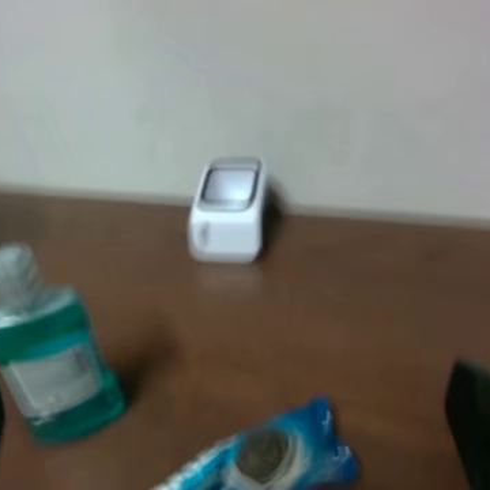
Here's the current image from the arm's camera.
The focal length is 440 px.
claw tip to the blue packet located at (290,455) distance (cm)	23.4
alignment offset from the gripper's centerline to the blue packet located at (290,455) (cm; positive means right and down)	[5.0, 18.2]
